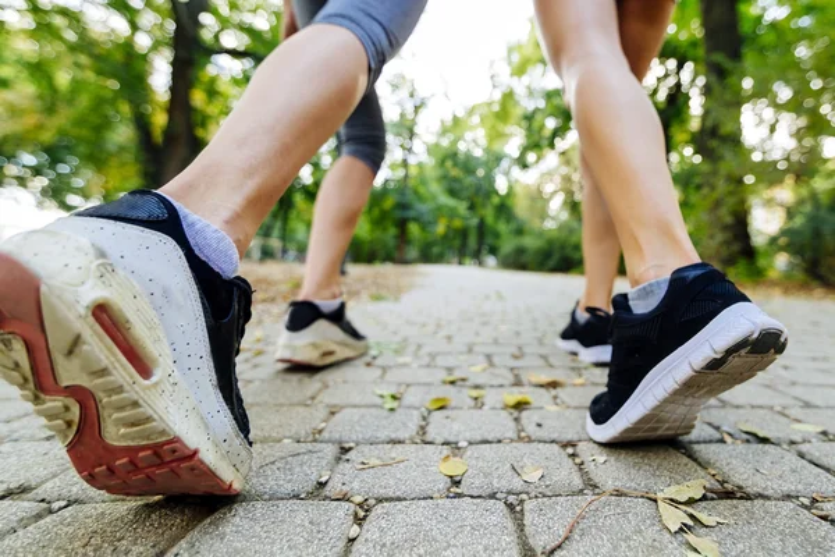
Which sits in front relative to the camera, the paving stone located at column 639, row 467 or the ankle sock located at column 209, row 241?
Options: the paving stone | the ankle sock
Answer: the ankle sock
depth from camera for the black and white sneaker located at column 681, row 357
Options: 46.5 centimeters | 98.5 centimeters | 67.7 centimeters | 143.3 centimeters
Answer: 46.5 centimeters
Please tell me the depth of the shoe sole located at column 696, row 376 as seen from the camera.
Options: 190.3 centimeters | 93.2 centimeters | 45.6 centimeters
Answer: 45.6 centimeters
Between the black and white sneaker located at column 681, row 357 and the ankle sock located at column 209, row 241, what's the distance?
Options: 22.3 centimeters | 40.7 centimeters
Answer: 40.7 centimeters
